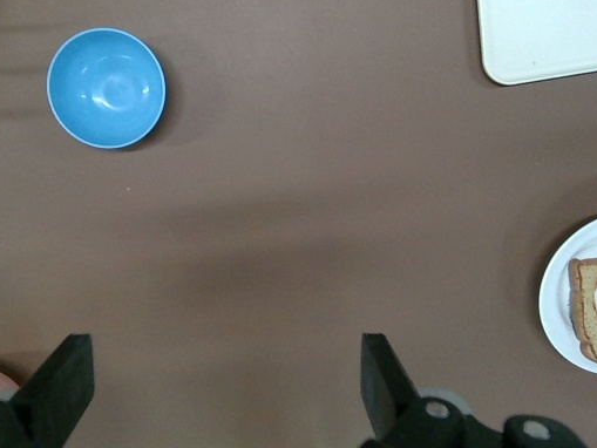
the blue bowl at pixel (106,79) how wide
13.3 centimetres.
